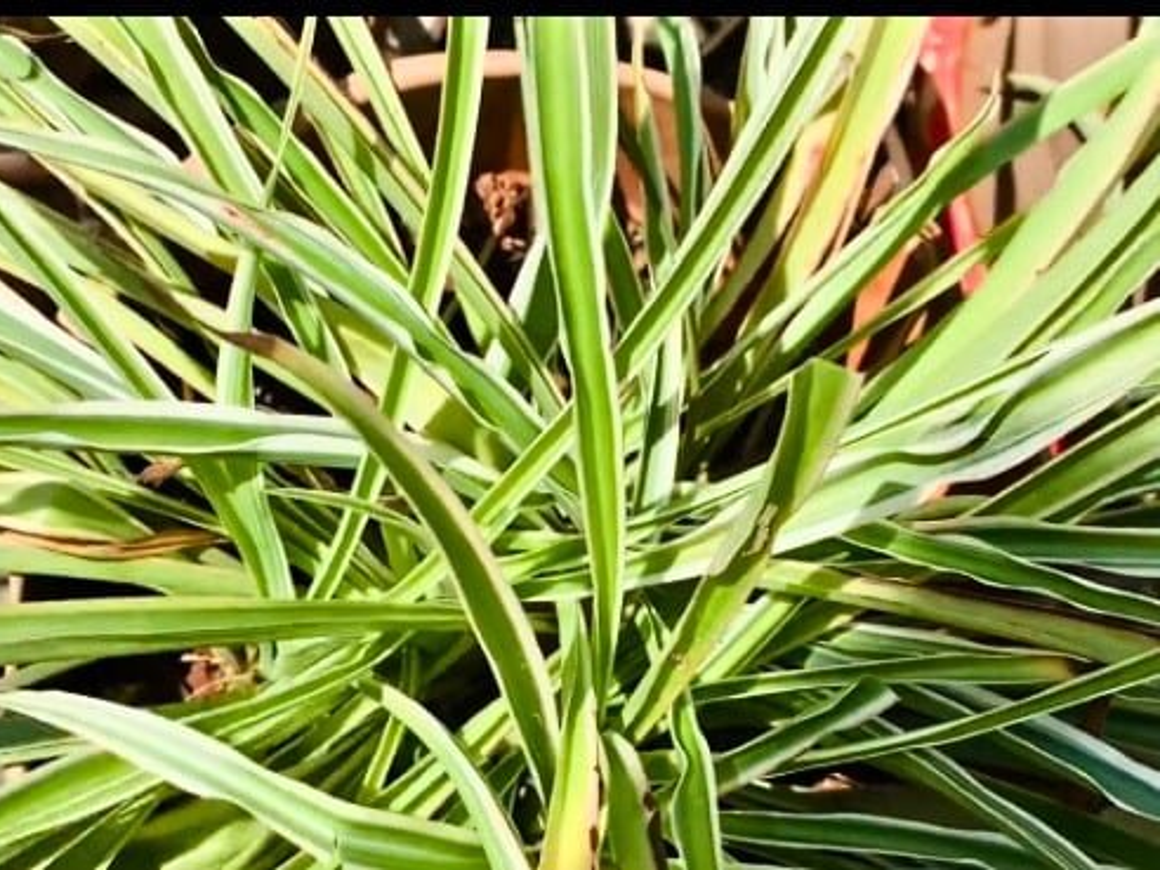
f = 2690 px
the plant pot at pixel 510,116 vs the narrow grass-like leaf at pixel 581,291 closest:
The narrow grass-like leaf
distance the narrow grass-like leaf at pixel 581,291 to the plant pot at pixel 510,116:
35cm
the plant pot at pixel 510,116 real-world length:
19cm
